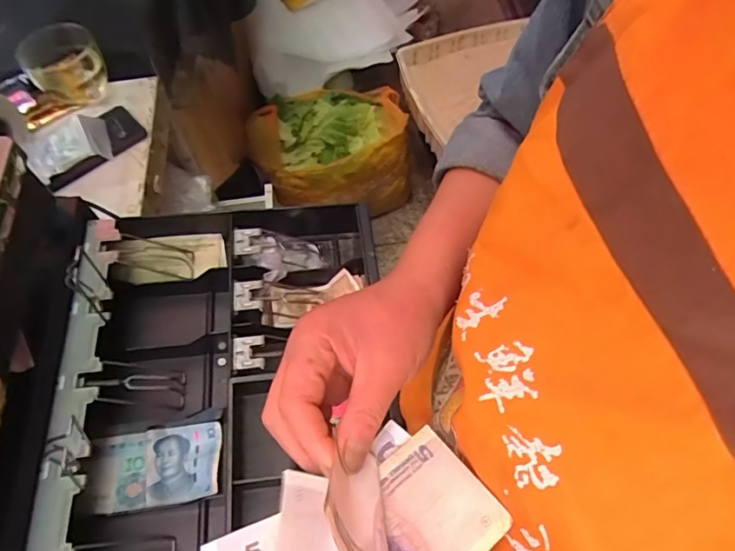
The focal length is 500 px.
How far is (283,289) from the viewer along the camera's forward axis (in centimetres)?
54.2

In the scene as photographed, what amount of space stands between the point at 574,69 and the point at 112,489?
486 millimetres

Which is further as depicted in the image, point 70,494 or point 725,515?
point 70,494

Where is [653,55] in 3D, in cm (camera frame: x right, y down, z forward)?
(10.5, -8.1, 18.3)

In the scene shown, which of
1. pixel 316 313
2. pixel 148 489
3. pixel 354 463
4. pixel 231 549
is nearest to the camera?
pixel 231 549

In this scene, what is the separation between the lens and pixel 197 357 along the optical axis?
51.6 cm

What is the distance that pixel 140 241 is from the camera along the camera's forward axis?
0.542m

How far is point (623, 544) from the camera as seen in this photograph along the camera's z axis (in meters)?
0.182

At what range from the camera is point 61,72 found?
68.5cm

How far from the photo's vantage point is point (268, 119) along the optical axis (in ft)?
4.553

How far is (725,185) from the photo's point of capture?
0.529ft

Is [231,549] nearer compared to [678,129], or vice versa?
[678,129]

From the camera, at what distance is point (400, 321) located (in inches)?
10.56

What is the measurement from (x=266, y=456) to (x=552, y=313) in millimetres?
320

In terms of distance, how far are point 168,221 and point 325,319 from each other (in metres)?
0.358

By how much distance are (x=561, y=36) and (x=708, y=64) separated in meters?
0.133

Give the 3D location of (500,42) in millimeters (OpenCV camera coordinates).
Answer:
(427, -747, 1600)

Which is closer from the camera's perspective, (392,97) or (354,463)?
(354,463)

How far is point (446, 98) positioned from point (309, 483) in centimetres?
141.0

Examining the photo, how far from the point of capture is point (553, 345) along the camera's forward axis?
0.213 meters

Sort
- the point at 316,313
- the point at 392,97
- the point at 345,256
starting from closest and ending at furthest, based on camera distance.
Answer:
the point at 316,313
the point at 345,256
the point at 392,97

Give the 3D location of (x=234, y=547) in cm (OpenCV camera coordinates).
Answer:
(-5.7, 11.6, 21.3)

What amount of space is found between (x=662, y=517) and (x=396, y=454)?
0.409ft
